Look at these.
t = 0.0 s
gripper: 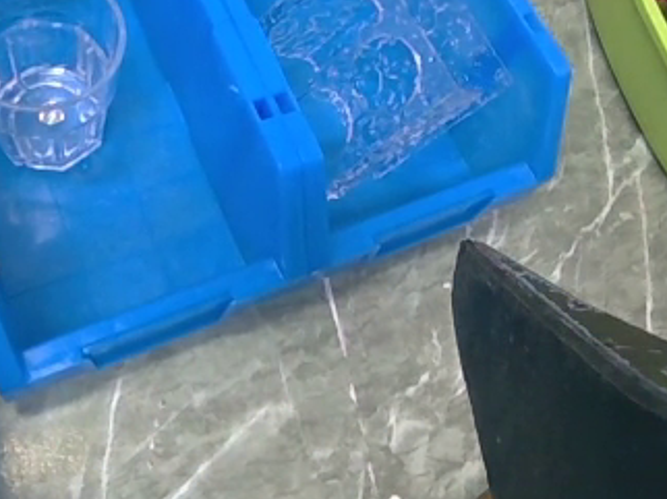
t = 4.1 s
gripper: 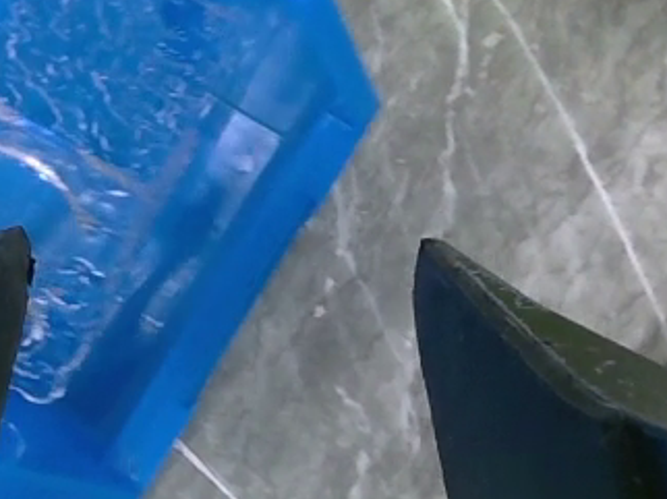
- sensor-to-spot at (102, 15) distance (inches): 9.2
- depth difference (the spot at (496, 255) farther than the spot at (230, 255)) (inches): 3.0
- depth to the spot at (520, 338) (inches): 4.0
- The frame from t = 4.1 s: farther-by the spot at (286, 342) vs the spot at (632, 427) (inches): 9.1
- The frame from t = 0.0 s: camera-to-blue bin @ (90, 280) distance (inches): 16.8
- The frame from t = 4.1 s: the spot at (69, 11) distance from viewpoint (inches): 9.3
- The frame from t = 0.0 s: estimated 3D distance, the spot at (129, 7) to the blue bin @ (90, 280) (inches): 6.9
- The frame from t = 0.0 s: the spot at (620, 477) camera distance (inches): 3.5
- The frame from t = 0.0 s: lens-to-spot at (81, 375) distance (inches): 16.2
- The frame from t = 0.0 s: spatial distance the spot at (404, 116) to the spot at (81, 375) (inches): 8.2
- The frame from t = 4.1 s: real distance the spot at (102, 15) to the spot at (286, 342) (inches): 5.4
